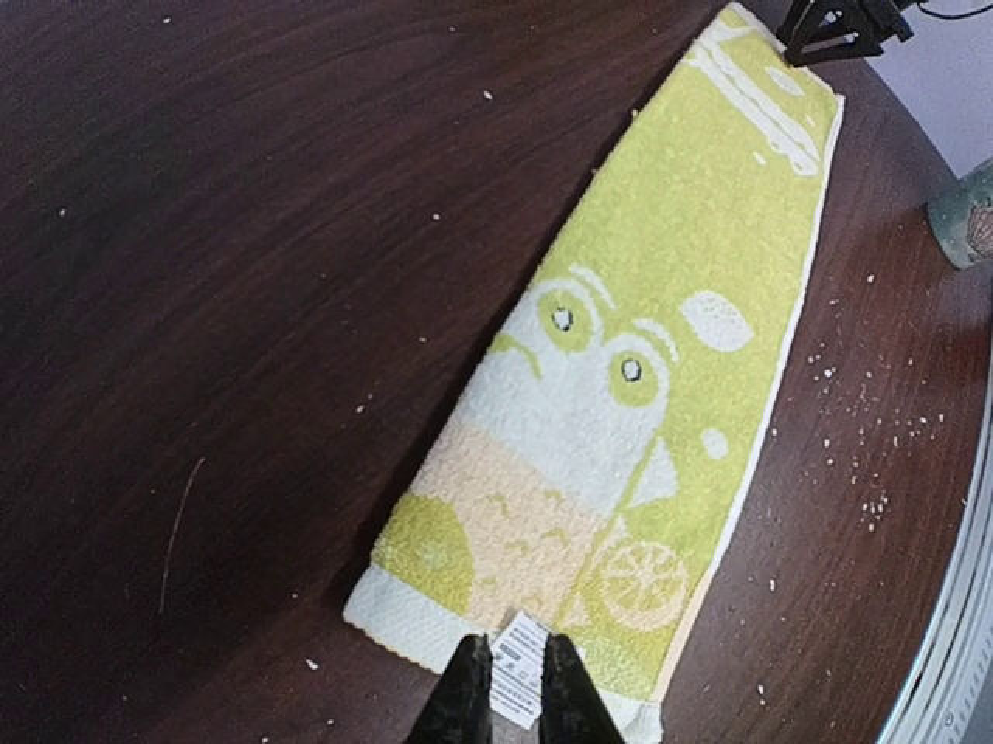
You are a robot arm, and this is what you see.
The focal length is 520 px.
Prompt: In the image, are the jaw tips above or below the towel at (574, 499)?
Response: Below

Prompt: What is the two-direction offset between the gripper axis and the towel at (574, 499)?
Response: Right by 0.8 inches / down by 1.1 inches

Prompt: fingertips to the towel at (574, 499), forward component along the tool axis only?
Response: 3.5 inches

